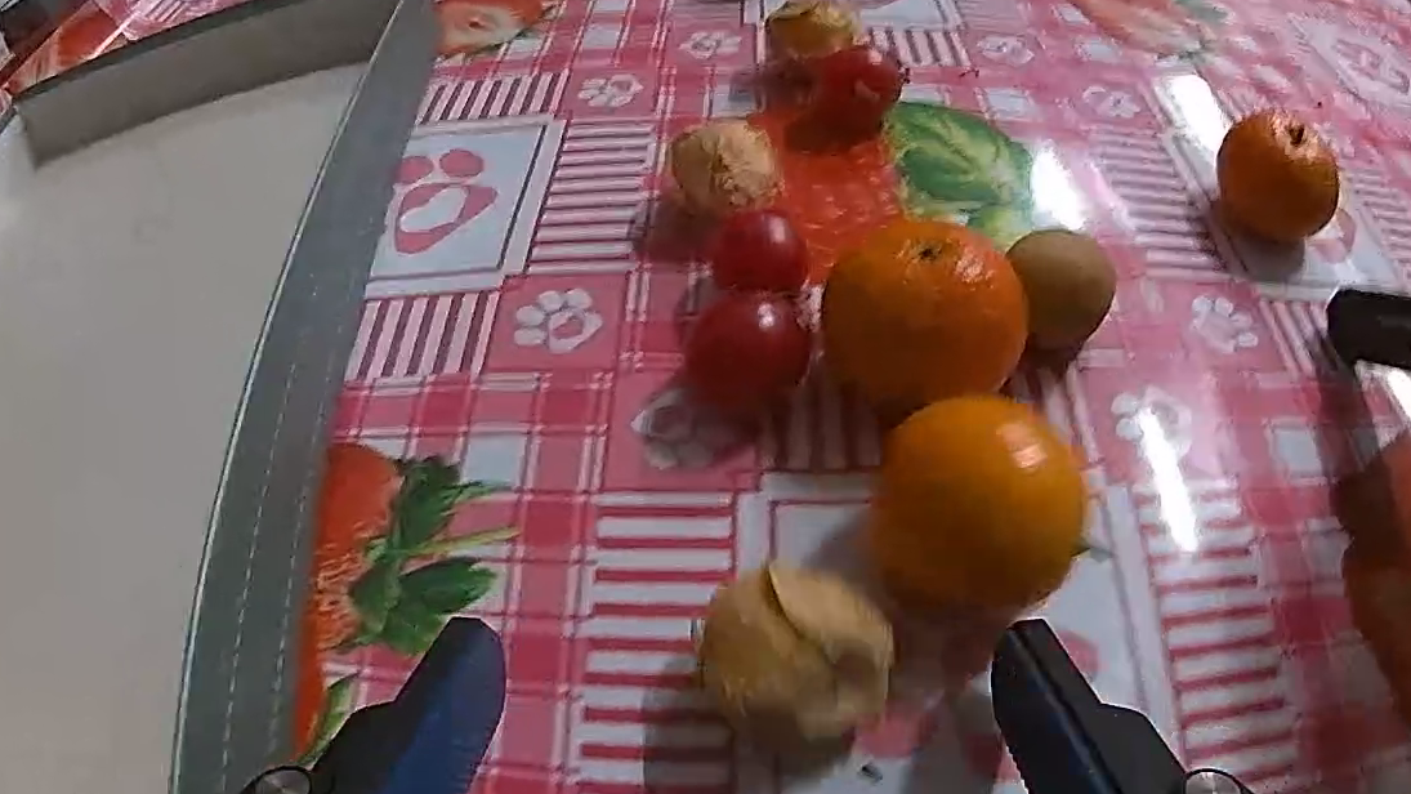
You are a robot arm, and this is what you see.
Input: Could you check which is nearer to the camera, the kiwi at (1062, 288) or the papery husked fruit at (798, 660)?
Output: The papery husked fruit
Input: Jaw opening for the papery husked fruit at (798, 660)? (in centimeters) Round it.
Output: About 3 cm
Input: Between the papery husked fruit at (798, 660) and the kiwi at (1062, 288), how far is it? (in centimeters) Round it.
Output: About 9 cm
